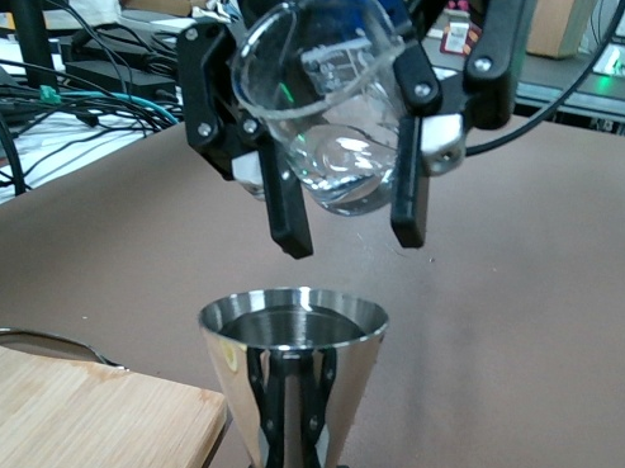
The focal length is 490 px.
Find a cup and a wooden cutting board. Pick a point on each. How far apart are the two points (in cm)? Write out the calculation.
Cup: at (312, 67), depth ~ 17.0 cm
Wooden cutting board: at (50, 454), depth ~ 22.1 cm
Offset across the image ~ 19.3 cm
Depth offset = 22.1 - 17.0 = 5.1 cm
Distance = sqrt(offset across the image**2 + depth offset**2) = sqrt(19.3**2 + 5.1**2) = 20.0 cm
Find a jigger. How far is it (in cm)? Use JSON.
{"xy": [292, 350], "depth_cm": 10.2}
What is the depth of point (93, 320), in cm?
32.7
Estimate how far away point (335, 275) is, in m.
0.415
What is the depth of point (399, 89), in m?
0.172
